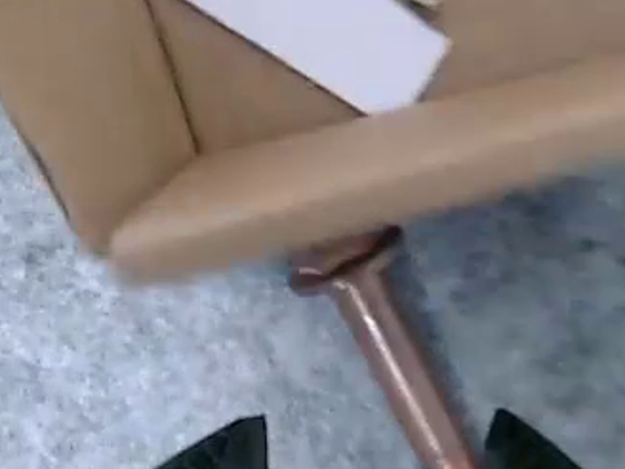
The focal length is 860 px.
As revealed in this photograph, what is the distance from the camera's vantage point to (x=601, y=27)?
144 millimetres

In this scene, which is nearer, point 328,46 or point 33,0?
point 33,0

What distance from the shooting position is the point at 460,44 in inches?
5.71

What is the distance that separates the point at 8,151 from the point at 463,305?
8.4 cm

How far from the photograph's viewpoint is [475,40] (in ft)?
0.48

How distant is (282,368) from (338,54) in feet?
0.18

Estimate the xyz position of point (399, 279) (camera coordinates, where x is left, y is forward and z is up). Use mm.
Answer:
(-15, 153, -8)

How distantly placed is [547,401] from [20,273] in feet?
0.32

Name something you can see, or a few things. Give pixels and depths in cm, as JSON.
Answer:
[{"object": "copper bolt", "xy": [408, 384], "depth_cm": 14.6}, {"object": "white label", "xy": [288, 16], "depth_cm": 14.3}]

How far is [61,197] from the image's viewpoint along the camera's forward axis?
0.09 meters

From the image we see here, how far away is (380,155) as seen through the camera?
9.3 centimetres

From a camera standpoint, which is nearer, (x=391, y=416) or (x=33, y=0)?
(x=33, y=0)

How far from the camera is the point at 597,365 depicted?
0.15 metres

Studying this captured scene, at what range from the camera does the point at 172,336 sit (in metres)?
0.16

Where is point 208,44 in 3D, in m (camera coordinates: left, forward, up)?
(0.017, 0.146, 0.031)

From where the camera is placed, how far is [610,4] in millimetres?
144

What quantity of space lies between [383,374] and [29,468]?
0.230ft
